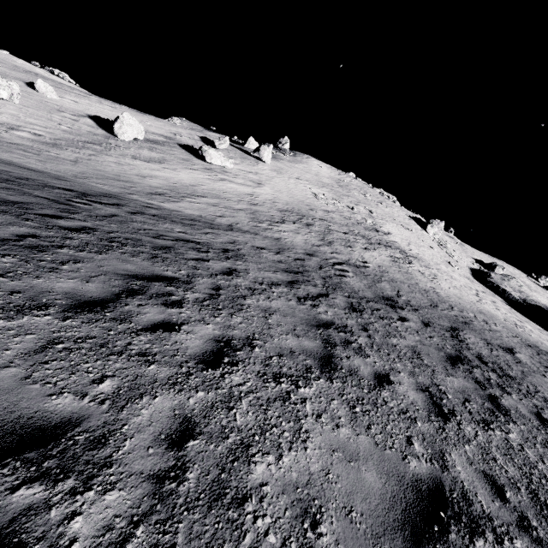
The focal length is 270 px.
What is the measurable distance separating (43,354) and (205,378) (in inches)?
73.2

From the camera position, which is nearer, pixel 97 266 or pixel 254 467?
pixel 254 467

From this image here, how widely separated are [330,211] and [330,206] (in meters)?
2.55

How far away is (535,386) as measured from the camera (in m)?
7.99

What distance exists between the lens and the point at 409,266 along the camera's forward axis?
66.5 feet

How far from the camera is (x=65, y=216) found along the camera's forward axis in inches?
312

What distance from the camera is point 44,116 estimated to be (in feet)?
69.2

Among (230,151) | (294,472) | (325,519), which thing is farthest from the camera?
(230,151)

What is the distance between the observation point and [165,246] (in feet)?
27.7

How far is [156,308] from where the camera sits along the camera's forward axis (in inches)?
192

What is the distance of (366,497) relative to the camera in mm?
2832

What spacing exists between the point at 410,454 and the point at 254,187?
25.4 m

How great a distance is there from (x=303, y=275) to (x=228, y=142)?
2881 cm

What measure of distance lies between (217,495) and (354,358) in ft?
13.1

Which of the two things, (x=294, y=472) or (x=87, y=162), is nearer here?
(x=294, y=472)

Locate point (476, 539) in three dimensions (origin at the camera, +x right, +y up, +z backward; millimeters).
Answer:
(2083, -2735, -2818)

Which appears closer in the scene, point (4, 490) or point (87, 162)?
point (4, 490)

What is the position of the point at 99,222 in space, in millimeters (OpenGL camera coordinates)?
(-5396, 1604, -8484)

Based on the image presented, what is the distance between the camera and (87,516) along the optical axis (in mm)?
1947

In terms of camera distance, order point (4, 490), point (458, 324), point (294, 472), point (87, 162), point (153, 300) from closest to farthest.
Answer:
point (4, 490) < point (294, 472) < point (153, 300) < point (458, 324) < point (87, 162)

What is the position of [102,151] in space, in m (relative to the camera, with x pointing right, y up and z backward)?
(-12.42, 8.89, -19.83)

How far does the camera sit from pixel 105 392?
2.93m

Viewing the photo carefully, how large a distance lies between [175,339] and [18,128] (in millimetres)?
22817
